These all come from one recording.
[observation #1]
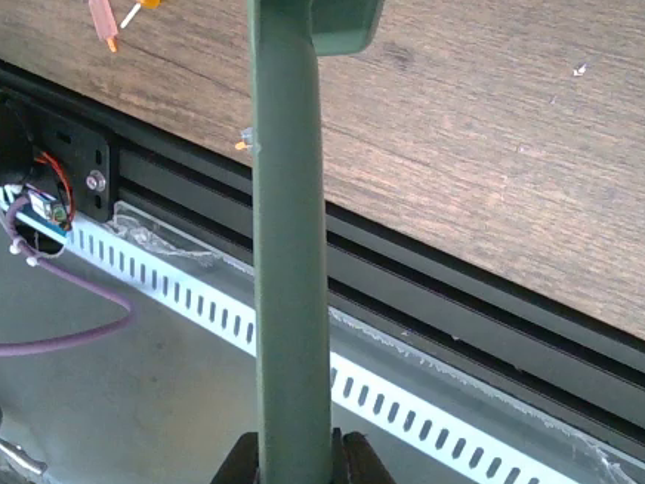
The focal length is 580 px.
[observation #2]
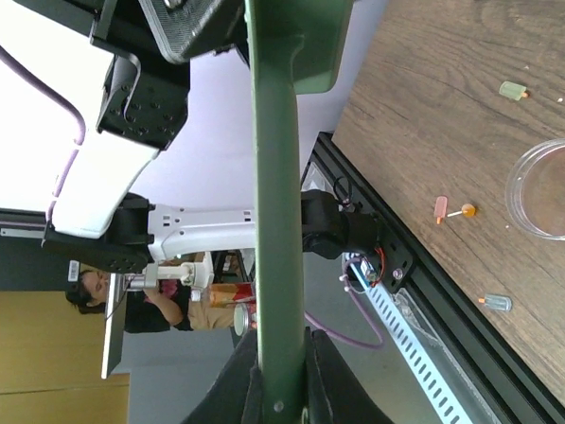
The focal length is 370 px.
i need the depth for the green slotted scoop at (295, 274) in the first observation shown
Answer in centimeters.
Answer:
around 7.3 cm
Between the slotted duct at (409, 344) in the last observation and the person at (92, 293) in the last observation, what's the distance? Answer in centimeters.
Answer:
around 190.1 cm
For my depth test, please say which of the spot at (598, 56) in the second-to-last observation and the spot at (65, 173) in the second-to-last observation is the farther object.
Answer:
the spot at (65, 173) in the second-to-last observation
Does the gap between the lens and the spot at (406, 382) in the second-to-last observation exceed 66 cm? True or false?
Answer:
false
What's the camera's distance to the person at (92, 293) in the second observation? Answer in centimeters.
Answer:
around 195.2 cm
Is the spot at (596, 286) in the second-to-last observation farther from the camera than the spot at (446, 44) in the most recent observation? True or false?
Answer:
false
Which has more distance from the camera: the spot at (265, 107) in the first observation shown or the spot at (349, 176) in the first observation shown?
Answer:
the spot at (349, 176) in the first observation shown
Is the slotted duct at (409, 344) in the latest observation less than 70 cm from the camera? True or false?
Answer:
true
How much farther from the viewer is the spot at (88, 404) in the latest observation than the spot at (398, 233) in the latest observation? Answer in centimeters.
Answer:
around 230.1 cm
